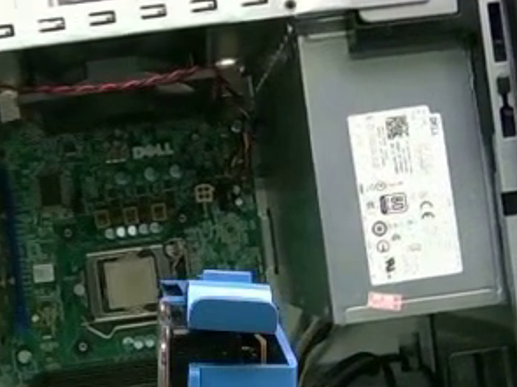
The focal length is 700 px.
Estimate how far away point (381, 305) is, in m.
0.314
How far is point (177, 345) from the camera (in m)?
0.130
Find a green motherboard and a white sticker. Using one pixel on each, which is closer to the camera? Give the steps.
Green motherboard: pixel (37, 233), depth: about 45.2 cm
White sticker: pixel (407, 211), depth: about 31.4 cm
Depths: 31.4 < 45.2
Answer: white sticker
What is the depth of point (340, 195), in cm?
31.3
